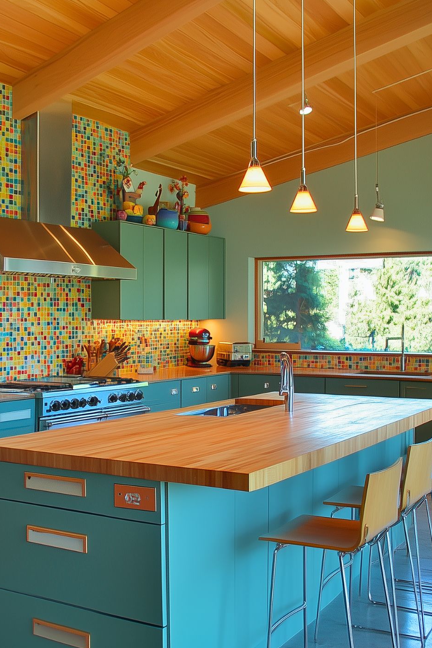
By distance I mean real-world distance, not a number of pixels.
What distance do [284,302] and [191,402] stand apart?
1731mm

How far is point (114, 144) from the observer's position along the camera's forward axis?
6.63 meters

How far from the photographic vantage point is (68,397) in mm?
5203

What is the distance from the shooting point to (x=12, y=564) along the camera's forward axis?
2.60 meters

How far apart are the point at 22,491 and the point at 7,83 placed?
3.88 metres

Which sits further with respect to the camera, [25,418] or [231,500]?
[25,418]

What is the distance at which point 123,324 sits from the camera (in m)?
6.90

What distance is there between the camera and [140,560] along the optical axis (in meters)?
2.32

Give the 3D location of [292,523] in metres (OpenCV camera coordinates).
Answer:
(0.31, 0.81, 2.97)

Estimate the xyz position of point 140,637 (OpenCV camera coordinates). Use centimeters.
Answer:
(-24, 99, 230)

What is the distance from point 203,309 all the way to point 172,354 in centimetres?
56

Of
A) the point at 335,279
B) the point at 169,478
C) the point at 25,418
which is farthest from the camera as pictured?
the point at 335,279

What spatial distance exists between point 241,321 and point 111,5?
376 cm

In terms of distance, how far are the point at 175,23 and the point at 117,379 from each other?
2598mm

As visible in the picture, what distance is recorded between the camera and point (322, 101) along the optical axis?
6.33m

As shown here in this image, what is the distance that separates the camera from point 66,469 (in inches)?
97.6

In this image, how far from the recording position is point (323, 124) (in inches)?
269

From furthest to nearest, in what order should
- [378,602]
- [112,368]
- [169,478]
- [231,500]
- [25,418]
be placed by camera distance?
[112,368] > [25,418] > [378,602] > [231,500] > [169,478]

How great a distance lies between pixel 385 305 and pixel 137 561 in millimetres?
5266

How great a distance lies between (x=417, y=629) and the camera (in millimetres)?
3273

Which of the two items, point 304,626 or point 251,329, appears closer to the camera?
point 304,626

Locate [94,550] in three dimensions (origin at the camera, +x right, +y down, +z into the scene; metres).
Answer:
(-0.40, 0.75, 2.42)

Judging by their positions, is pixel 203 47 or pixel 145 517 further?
pixel 203 47
